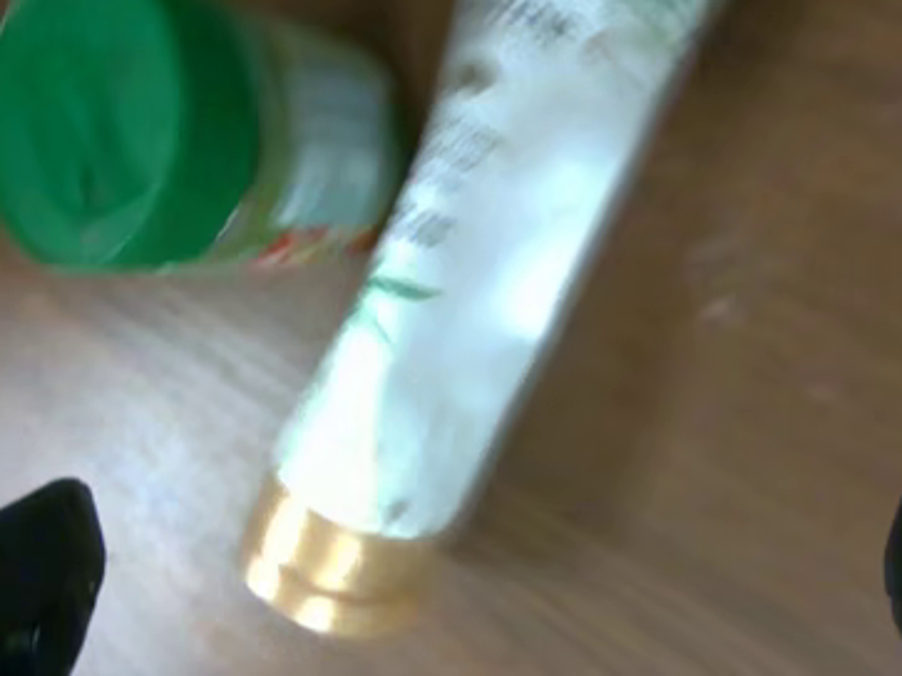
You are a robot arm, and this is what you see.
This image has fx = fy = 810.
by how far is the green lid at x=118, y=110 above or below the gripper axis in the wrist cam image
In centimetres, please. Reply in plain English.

Seen from the wrist camera, the green lid at x=118, y=110 sits off the gripper axis vertically, at 2.5 centimetres up.

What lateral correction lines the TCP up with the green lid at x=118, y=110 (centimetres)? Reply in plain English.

The sideways correction needed to align the end effector with the green lid at x=118, y=110 is 7.7 centimetres left.

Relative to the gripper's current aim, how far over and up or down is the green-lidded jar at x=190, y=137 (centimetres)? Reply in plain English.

Lining the jaws up with the green-lidded jar at x=190, y=137 requires a translation of 6.0 centimetres left and 2.1 centimetres up.

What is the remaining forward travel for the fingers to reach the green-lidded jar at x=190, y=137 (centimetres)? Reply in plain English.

Along the tool axis, the green-lidded jar at x=190, y=137 sits beyond the tool tip by 8.2 centimetres.

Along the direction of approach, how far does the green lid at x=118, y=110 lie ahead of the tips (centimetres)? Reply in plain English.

Only counting the approach direction, the green lid at x=118, y=110 is forward of the fingertip plane by 8.9 centimetres.

